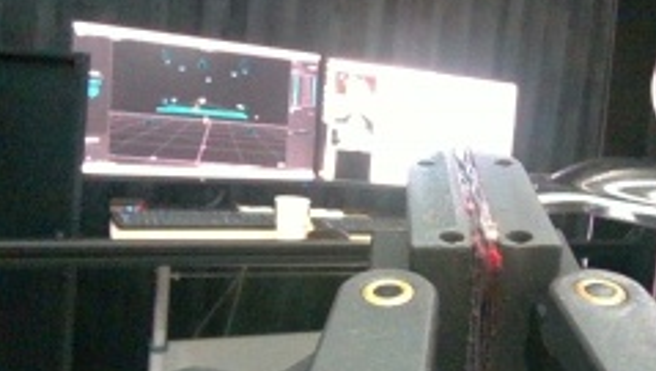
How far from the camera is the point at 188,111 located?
1.481 m

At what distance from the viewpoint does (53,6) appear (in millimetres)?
1745

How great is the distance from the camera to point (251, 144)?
5.094 ft

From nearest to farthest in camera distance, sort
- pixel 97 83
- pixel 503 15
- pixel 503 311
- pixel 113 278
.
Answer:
1. pixel 503 311
2. pixel 97 83
3. pixel 113 278
4. pixel 503 15

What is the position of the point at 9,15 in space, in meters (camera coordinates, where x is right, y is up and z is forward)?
(-0.852, 0.461, 1.719)

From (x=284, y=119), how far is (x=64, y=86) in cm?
50.2

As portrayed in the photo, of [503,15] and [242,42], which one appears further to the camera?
[503,15]

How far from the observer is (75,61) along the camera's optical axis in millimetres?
1346

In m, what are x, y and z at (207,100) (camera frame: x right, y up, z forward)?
(-0.287, 0.207, 1.494)

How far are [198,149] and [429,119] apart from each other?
2.066ft

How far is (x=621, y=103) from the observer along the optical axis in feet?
4.660

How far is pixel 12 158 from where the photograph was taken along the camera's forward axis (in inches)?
58.07

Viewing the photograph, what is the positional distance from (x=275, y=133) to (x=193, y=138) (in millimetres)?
206

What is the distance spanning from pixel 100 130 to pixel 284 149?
17.04 inches

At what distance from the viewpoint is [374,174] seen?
165.6 centimetres

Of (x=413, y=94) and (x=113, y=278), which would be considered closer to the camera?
(x=413, y=94)

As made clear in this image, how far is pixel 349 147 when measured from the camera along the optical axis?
1.630 m

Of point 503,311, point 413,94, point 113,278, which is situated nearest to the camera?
point 503,311

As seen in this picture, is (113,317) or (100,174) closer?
(100,174)

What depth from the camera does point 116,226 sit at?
4.317ft

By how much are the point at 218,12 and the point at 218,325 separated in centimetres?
95.0

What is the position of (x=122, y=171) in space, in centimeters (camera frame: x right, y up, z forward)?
(-46.8, 3.2, 144.4)

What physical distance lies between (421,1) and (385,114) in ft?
2.073
